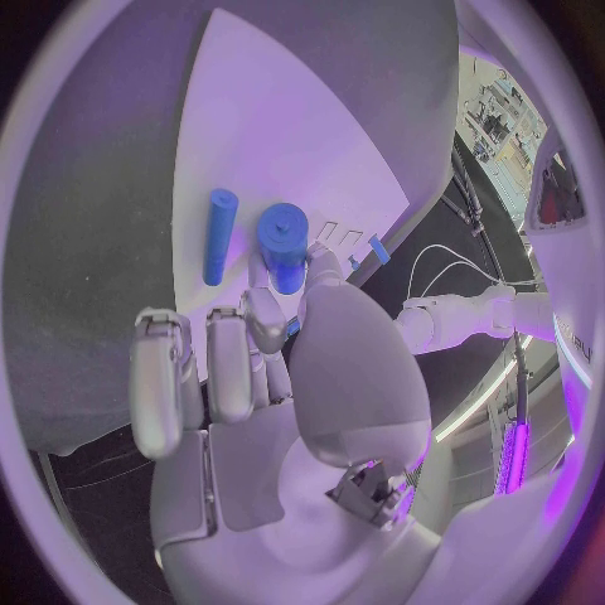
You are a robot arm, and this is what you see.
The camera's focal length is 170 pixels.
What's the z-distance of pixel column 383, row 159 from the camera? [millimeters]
~132 mm
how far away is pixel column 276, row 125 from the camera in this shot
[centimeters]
~6.5 cm
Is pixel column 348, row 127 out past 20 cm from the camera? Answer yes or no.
No
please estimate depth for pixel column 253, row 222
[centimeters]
~10.5 cm
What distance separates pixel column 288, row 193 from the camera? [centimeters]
~10.4 cm
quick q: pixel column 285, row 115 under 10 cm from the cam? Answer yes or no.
Yes
